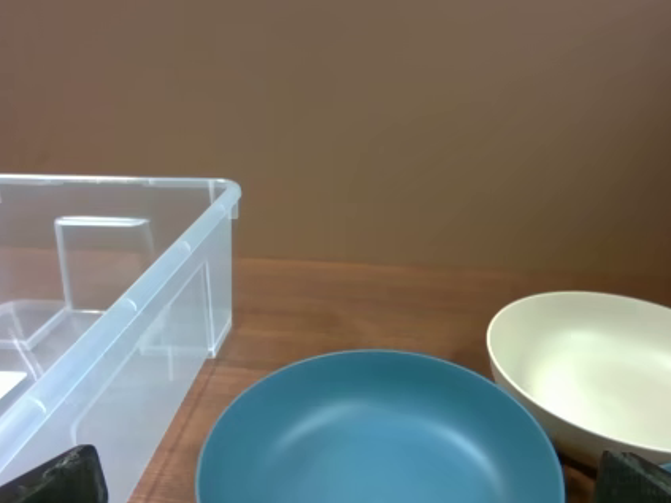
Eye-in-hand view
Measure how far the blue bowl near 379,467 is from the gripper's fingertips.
249 millimetres
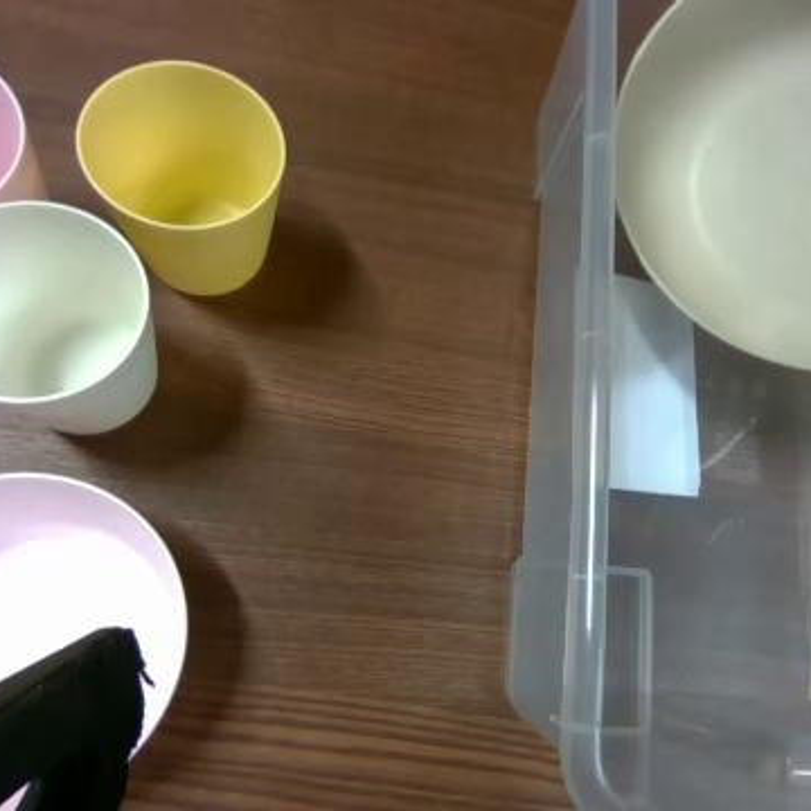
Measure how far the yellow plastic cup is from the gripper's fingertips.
306 millimetres
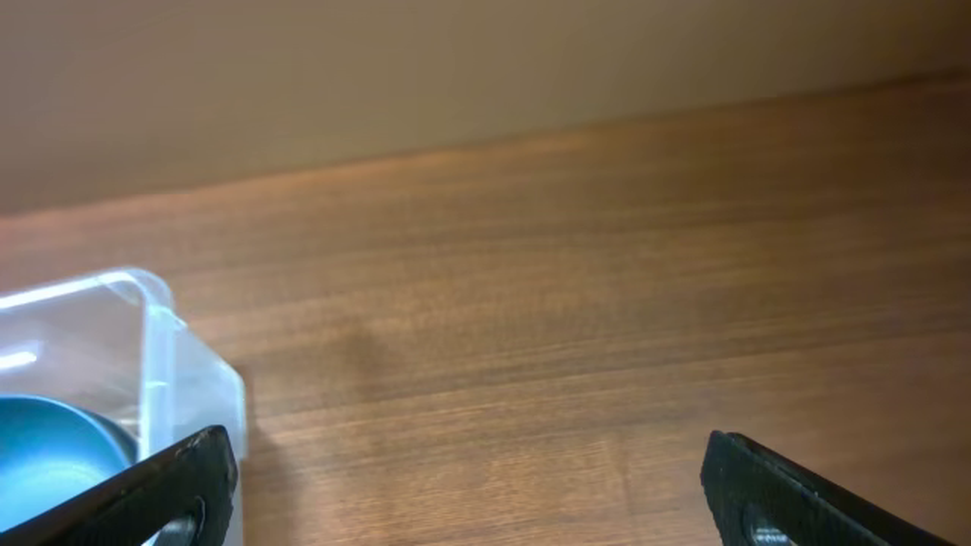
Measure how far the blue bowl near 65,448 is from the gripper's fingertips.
365 millimetres
